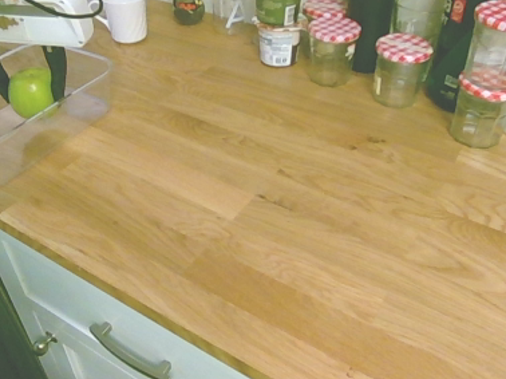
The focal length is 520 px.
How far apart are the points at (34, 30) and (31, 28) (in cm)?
0.4
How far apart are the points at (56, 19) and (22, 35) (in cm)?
5.7
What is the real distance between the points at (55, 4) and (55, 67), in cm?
9.4
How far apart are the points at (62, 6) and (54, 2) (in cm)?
1.1
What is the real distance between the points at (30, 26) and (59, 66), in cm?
6.6
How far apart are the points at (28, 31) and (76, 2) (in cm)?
7.7
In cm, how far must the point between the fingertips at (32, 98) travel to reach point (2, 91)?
4.1
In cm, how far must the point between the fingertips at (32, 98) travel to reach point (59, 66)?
7.8
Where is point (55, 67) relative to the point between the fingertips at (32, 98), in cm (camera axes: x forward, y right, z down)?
-4.9, 5.0, -3.5
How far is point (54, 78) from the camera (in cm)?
71.1
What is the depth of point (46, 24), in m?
0.655
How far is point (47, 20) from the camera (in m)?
0.651
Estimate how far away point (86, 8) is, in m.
0.666
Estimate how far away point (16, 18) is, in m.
0.654
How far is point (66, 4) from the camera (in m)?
0.629
